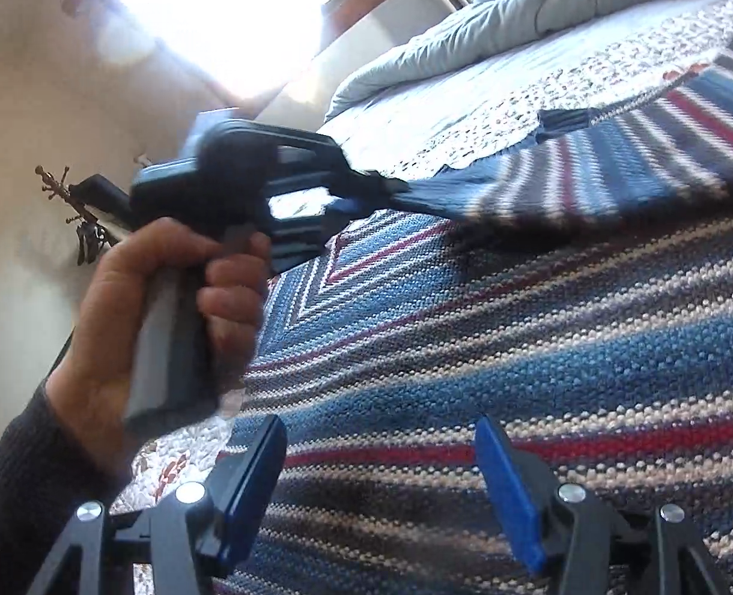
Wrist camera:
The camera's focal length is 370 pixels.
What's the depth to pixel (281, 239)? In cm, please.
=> ~25.9 cm
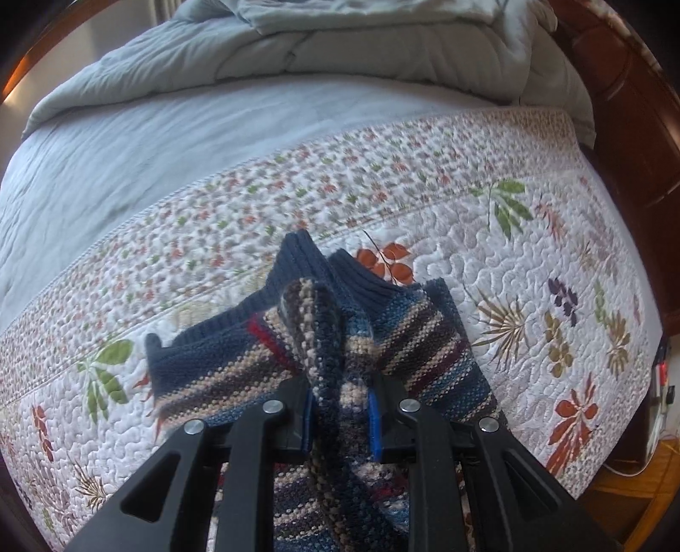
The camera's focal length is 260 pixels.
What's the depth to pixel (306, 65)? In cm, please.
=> ~38.7 cm
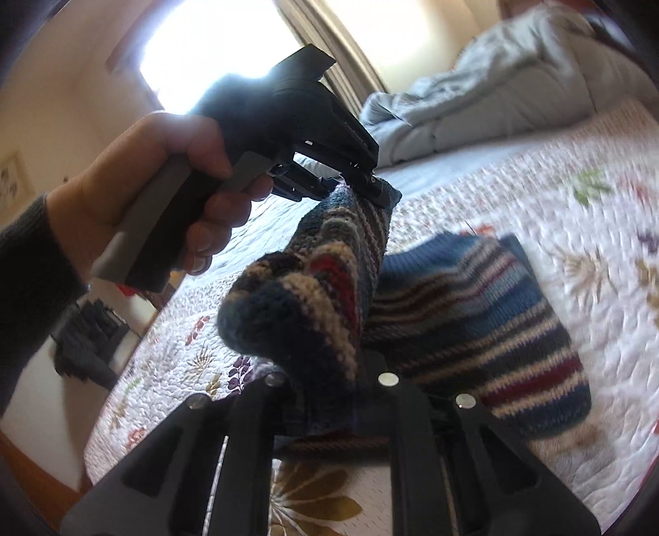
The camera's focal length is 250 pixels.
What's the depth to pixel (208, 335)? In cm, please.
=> ~48.2 cm
